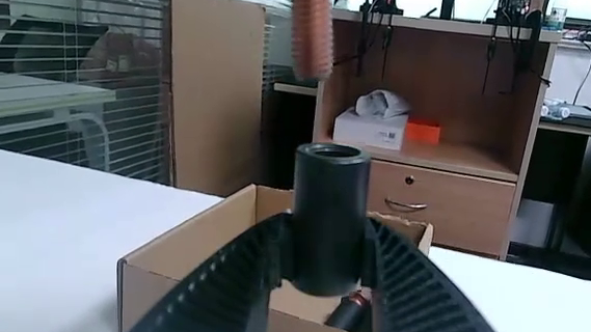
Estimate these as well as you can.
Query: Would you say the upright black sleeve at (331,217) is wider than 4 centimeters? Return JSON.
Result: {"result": false}
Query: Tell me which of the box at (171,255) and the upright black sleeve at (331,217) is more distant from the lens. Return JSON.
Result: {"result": "box"}
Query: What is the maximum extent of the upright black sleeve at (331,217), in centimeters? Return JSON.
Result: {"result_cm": 4.1}
